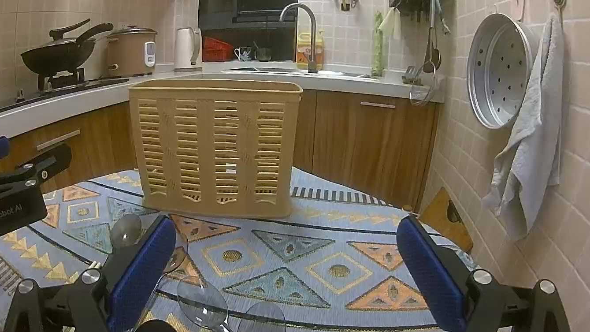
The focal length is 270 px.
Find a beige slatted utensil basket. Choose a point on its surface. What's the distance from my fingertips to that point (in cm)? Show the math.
Where the fingertips would meet: at (291, 221), depth ≈ 12.9 cm
Beige slatted utensil basket: at (214, 144), depth ≈ 27.3 cm
Ahead = object depth - fingertip depth = 27.3 - 12.9 = 14.4 cm
Right of the fingertips ≈ -7.8 cm
Down from the fingertips ≈ -3.9 cm
Distance = √(ahead² + right² + down²) = √(14.4² + (-7.8)² + (-3.9)²) = 16.8 cm
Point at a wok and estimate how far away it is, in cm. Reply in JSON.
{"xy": [70, 57], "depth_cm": 65.8}
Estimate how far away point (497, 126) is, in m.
0.472
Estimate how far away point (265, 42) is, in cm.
168.9
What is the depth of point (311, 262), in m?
0.245
